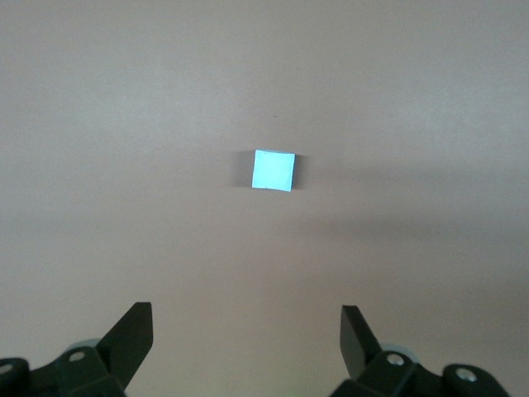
i need the depth for the blue block
Use centimetres. -> 49.6 cm.
Determine the physical width of the blue block. Use centimetres. -> 6.0 cm.
